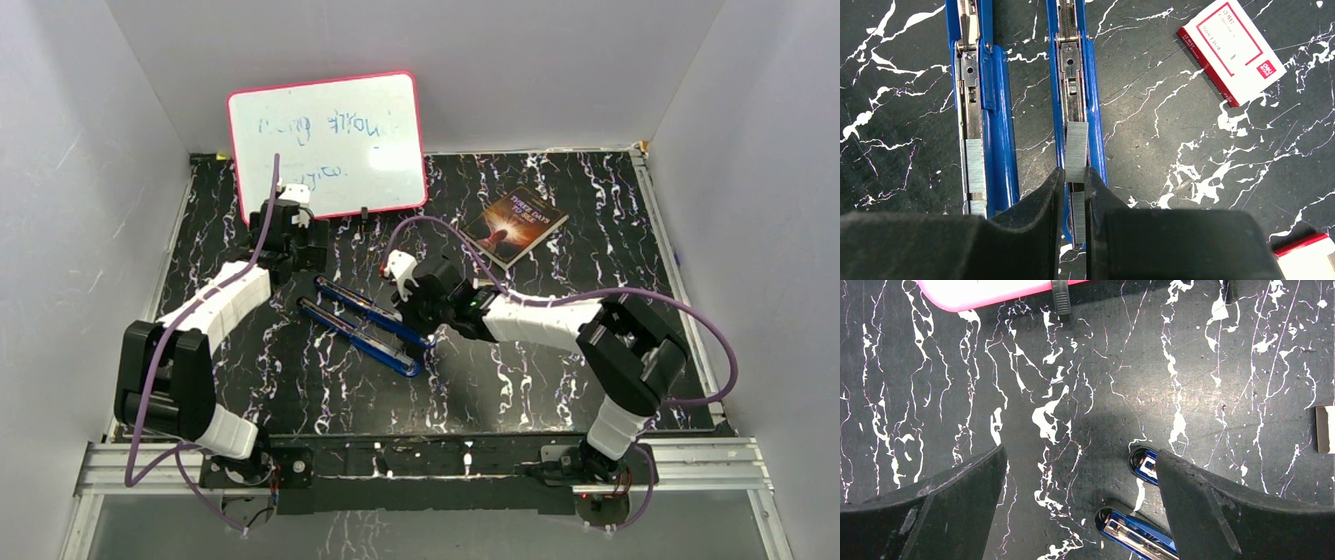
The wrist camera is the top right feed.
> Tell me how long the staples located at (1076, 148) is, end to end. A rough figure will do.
around 4 cm
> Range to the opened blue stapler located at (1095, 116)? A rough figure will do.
around 17 cm
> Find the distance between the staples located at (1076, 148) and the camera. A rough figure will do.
around 15 cm
